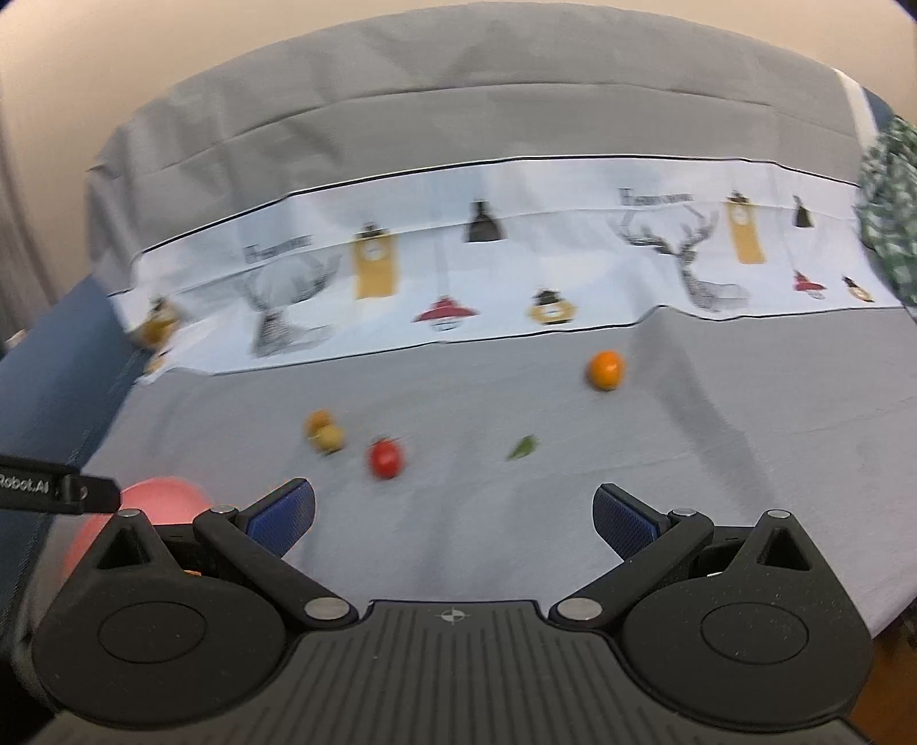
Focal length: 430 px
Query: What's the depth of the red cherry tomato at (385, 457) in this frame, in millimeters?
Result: 367mm
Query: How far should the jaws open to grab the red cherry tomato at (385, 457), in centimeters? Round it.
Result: 3cm
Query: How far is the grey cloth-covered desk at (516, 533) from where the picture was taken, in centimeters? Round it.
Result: 31cm
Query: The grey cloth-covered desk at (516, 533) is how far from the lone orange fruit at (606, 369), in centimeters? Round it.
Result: 20cm
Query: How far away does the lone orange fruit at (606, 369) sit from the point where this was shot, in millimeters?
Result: 417mm
